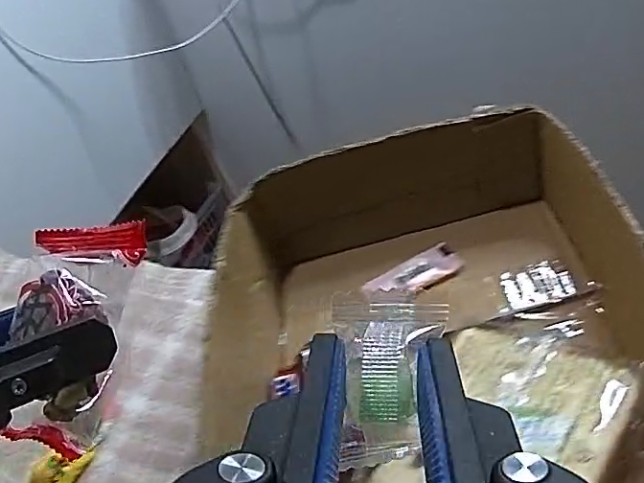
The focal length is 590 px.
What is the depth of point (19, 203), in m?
0.532
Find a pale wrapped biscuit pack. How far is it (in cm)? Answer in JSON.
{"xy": [553, 385], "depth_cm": 19.6}
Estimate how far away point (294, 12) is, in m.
0.661
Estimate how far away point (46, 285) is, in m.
0.182
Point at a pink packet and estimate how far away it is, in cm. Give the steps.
Pixel: (414, 270)
Endpoints: (379, 294), (457, 255)
Span in the image = sqrt((457 - 379)^2 + (294 - 255)^2) = 87 px
True span: about 4.4 cm
Distance from the camera = focal length * true span / span in the image = 590 * 4.4 / 87 = 29.8 cm
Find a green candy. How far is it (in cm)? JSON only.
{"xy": [385, 366], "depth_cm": 12.6}
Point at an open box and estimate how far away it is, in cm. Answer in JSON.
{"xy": [428, 184], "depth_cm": 31.3}
